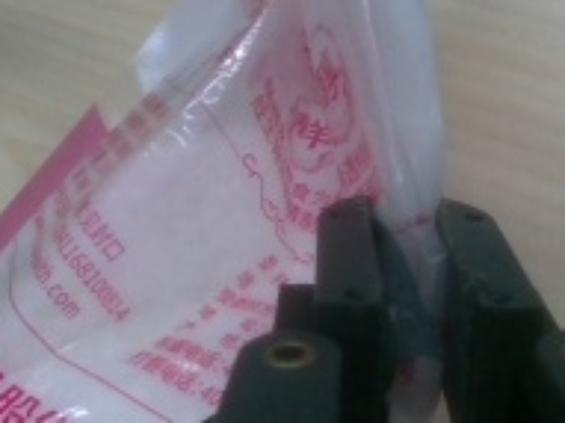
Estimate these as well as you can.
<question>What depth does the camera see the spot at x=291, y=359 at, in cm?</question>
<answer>roughly 7.1 cm</answer>
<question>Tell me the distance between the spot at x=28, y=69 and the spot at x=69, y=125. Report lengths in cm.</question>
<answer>roughly 4.0 cm</answer>
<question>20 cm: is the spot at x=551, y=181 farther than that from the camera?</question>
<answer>no</answer>
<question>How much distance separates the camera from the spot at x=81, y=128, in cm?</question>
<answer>roughly 21.4 cm</answer>
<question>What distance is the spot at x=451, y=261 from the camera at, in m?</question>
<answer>roughly 0.084 m</answer>
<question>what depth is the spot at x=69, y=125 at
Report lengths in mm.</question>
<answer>roughly 217 mm</answer>
